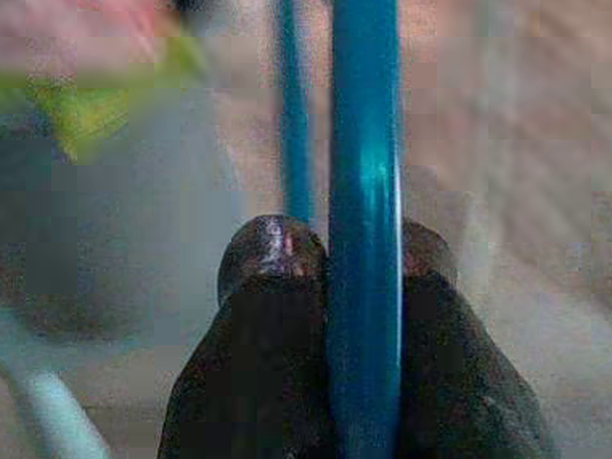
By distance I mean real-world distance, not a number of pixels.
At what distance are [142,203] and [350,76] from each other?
0.451 m

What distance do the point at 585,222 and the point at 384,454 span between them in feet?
3.603

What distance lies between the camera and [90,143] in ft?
1.400

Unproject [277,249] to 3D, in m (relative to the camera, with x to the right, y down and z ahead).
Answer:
(-0.004, 0.003, 0.086)

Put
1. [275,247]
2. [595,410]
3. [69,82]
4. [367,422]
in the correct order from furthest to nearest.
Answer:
1. [595,410]
2. [69,82]
3. [275,247]
4. [367,422]

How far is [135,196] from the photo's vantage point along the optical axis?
49.2 centimetres

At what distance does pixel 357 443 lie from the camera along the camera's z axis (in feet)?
0.205

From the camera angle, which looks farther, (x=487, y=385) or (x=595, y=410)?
(x=595, y=410)

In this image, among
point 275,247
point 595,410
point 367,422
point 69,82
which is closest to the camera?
point 367,422

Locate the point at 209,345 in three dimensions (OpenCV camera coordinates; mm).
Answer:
(-10, 12, 70)

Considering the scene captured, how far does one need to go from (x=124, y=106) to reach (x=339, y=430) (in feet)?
1.294

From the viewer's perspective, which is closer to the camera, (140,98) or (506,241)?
(140,98)

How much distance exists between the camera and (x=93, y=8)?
41.9 centimetres

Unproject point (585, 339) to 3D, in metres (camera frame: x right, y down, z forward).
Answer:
(0.390, 0.154, 0.926)

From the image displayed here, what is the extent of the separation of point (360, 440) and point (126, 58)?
37.8cm

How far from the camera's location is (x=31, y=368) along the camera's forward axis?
641 mm

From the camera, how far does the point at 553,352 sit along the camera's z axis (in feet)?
3.001

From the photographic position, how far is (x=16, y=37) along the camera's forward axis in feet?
1.263

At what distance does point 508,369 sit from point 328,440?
2.0 centimetres

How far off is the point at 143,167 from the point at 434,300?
0.433m

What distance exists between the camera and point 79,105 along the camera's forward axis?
0.387 m

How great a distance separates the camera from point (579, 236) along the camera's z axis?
3.436ft

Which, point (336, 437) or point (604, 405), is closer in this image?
point (336, 437)
